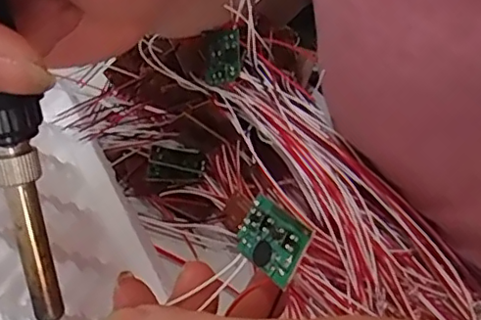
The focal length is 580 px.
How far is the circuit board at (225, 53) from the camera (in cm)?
29.7
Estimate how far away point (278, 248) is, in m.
0.169
